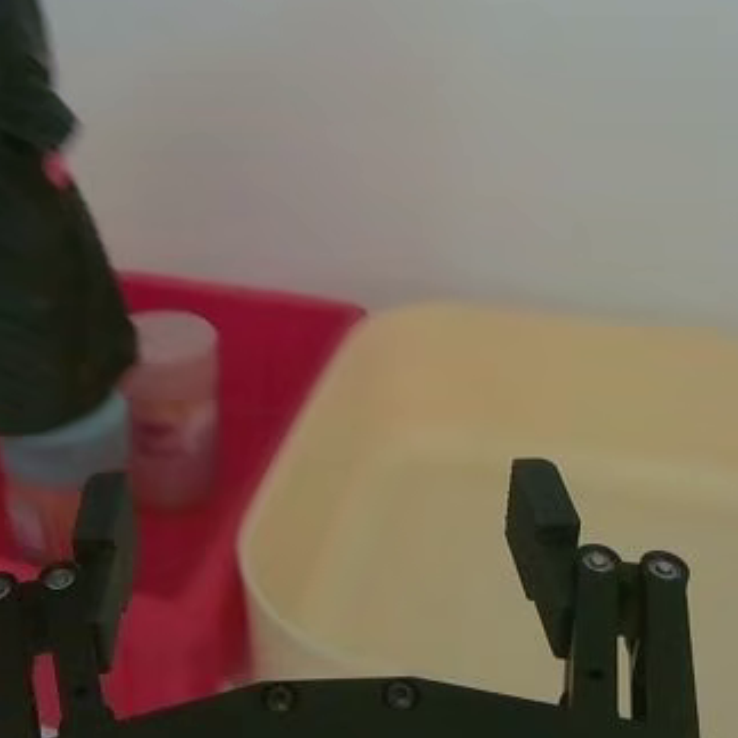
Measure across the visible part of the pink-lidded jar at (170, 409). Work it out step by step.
Actual size ~ 9.0 cm
Opposite edges: (170, 311), (170, 508)
Apparent size = 508 - 311 = 197 px
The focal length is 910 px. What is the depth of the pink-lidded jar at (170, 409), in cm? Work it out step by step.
Depth = focal length * actual size / apparent size = 910 * 9.0 / 197 = 41.6 cm
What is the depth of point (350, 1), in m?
0.47
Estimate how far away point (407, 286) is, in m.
0.53
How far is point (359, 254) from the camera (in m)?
0.53
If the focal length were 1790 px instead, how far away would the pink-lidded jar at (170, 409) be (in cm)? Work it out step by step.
Depth = focal length * actual size / apparent size = 1790 * 9.0 / 197 = 81.8 cm
